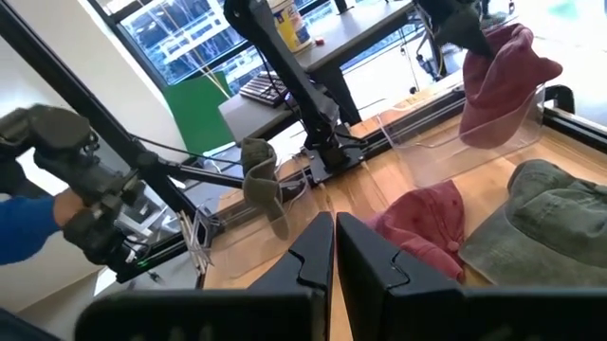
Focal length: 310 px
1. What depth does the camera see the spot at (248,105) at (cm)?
Maybe 128.4 cm.
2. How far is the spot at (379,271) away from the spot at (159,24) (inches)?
Around 155.5 in, point to point.
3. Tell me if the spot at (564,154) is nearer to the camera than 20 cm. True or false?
false
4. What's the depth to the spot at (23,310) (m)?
Close to 2.979 m.
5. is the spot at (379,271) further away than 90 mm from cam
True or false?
false
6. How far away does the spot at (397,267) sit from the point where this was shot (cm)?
I'd say 6.6 cm.
